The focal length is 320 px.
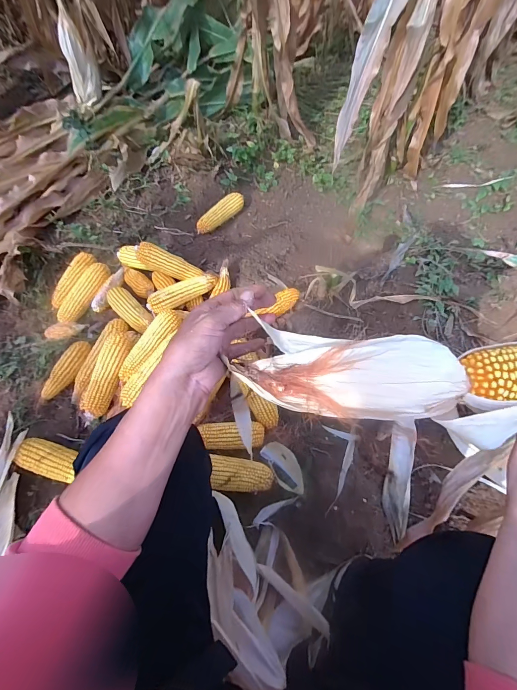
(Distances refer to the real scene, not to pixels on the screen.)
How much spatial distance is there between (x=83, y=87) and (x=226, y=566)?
1574 mm

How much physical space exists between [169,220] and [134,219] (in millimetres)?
114

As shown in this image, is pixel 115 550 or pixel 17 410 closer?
pixel 115 550

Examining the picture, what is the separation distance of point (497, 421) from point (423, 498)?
0.522 m

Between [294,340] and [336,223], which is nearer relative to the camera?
[294,340]

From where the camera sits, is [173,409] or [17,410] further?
[17,410]

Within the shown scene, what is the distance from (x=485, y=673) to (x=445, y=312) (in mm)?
813

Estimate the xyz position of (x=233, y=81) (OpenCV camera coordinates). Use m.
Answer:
(-0.103, -1.082, 1.306)

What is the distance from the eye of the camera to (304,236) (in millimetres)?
1099

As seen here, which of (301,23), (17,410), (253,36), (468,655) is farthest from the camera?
(301,23)

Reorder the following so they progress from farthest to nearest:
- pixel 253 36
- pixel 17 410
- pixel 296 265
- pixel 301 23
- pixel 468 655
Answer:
pixel 301 23, pixel 253 36, pixel 296 265, pixel 17 410, pixel 468 655

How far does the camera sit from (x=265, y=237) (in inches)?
43.10

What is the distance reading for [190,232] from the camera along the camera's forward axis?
3.530 feet

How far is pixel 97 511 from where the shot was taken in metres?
0.265

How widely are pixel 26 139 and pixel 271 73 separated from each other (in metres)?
0.921

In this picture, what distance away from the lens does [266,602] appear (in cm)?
56.7

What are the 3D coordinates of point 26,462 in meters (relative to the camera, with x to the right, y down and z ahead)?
(-0.479, 0.243, 0.657)

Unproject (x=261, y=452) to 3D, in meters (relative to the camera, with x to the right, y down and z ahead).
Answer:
(0.007, 0.233, 0.687)

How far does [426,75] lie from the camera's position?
0.960 m

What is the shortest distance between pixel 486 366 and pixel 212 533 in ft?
1.663

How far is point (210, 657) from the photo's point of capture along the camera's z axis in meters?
0.352

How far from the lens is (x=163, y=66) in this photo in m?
1.373

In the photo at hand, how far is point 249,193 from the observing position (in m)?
1.185
